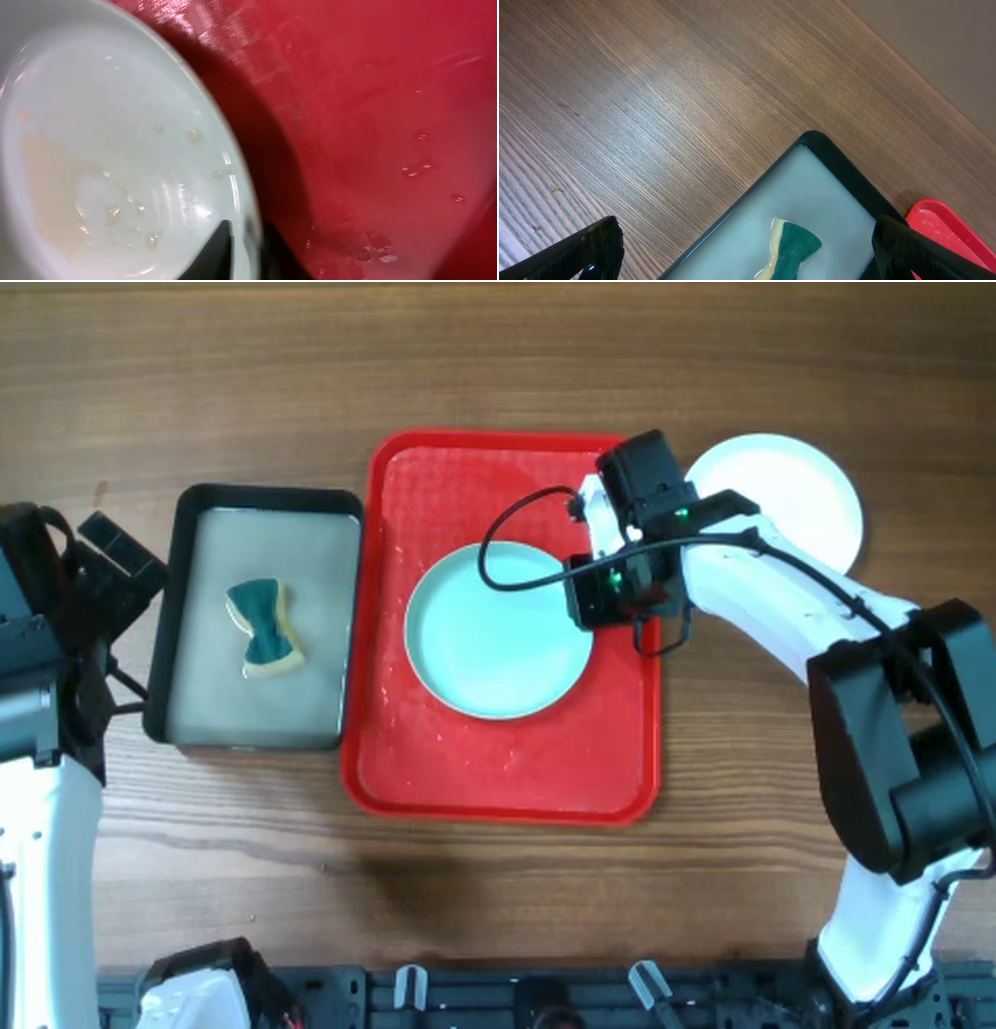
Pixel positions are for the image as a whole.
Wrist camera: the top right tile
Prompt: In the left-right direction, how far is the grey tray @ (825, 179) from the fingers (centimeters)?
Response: From here, 10.4cm right.

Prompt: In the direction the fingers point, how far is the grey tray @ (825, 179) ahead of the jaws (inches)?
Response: Roughly 8.3in.

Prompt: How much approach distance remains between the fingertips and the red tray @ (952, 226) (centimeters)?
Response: That'd be 20.2cm.

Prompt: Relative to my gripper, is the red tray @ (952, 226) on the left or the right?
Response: That's right.

